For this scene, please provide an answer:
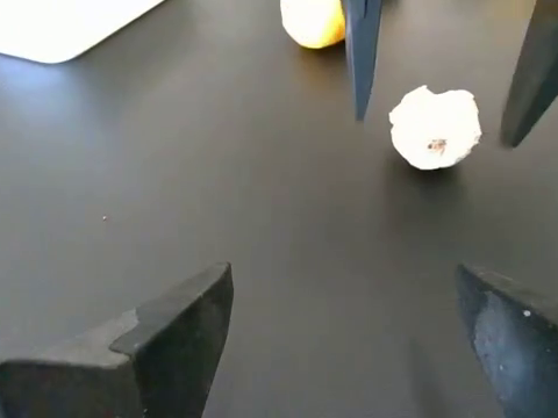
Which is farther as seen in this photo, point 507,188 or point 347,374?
point 507,188

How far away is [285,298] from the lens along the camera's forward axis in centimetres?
15.9

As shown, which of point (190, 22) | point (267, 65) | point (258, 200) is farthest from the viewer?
point (190, 22)

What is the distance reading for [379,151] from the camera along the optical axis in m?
0.210

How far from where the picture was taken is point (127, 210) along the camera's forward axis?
20.4 centimetres

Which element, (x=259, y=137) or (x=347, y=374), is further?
(x=259, y=137)

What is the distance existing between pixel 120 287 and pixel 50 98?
189 millimetres

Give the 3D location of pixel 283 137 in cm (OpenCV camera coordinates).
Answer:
(0.3, -4.3, 22.7)

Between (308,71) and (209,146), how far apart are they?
0.098 m

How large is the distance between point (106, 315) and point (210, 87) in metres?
0.171

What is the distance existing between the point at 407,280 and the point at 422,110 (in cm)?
7.7

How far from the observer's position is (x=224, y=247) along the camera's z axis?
0.180m

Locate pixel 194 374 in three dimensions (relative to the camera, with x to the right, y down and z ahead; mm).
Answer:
(-18, 35, 80)

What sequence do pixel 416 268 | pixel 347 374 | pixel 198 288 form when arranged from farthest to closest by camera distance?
1. pixel 416 268
2. pixel 347 374
3. pixel 198 288

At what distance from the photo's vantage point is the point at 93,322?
0.538ft

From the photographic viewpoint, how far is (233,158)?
0.221m

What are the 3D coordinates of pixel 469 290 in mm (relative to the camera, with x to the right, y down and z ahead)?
(49, 21, 93)

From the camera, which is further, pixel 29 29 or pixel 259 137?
pixel 29 29

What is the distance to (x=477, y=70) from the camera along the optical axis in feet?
0.819

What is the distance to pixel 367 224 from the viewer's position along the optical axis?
178 mm

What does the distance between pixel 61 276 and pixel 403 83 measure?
9.03 inches

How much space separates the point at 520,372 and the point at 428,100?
0.426ft

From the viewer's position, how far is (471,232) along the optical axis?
6.58 inches
